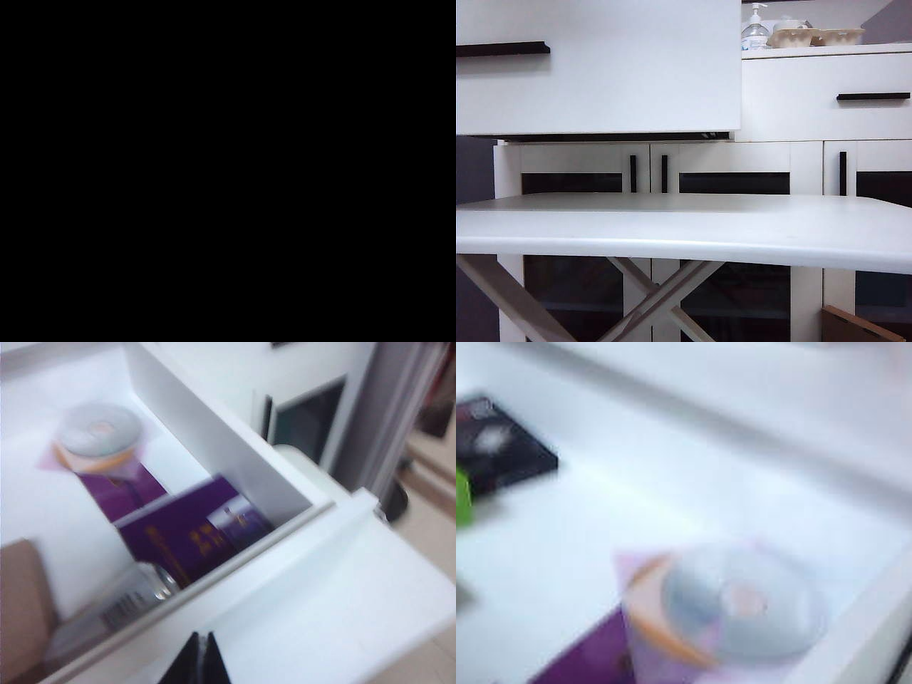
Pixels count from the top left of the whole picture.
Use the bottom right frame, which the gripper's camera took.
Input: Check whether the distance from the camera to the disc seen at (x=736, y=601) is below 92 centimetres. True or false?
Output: true
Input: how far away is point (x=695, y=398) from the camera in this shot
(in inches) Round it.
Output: approx. 19 inches
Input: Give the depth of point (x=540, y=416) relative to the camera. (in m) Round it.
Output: approx. 0.65 metres
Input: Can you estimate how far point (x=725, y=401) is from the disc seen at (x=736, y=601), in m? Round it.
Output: approx. 0.14 metres
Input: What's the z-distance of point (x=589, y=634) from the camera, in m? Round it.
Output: approx. 0.47 metres
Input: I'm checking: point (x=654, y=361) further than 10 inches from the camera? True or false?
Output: true
